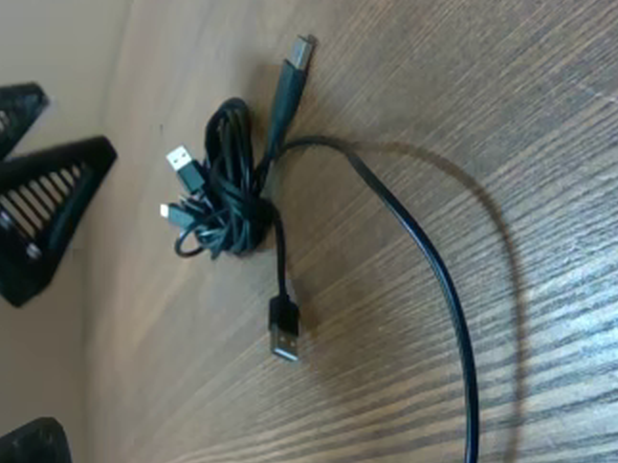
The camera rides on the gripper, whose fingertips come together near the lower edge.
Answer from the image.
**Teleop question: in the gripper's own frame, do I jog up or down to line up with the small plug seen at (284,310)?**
down

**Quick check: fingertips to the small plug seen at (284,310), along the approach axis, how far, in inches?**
6.7

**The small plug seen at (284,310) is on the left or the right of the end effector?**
left

